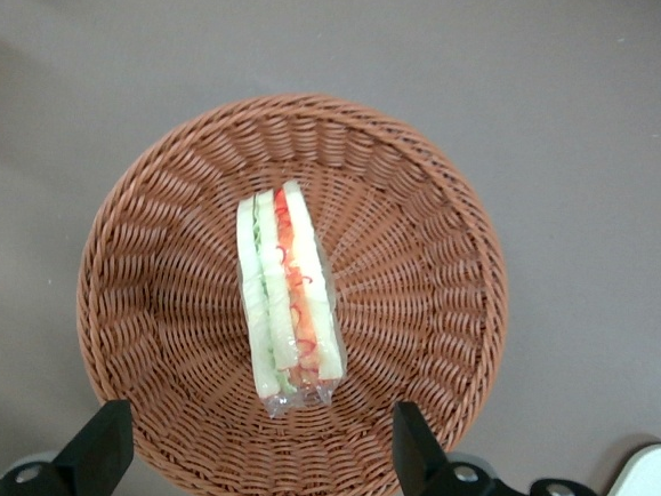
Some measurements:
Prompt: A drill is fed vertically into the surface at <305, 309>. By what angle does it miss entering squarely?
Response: 42 degrees.

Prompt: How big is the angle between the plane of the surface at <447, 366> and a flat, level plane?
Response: 64 degrees.

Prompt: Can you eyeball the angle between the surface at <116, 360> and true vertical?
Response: 31 degrees.

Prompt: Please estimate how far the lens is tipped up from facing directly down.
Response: 6 degrees.

